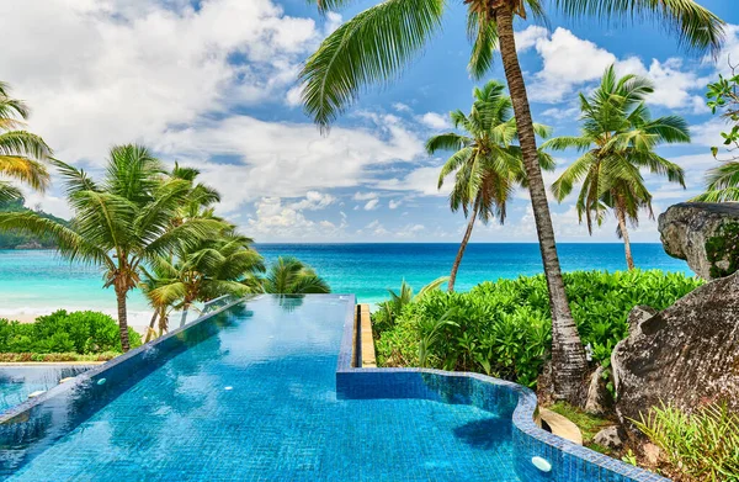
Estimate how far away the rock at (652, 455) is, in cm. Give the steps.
Edges: (651, 442), (651, 465)
True size ≈ 17.8 cm
Size in the image = 465 - 442 = 23 px
Focal length ≈ 440 px
Distance from the camera = focal length × true size / size in the image = 440 × 17.8 / 23 = 340.5 cm
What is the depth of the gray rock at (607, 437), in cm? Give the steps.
Edges: (592, 440), (622, 440)
True size ≈ 26.6 cm
Size in the image = 622 - 592 = 30 px
Distance from the camera = focal length × true size / size in the image = 440 × 26.6 / 30 = 390.1 cm
